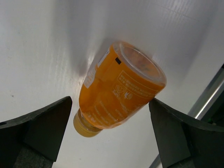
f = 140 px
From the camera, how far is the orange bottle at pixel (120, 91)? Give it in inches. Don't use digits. four inches
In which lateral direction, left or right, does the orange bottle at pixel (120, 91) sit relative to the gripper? right
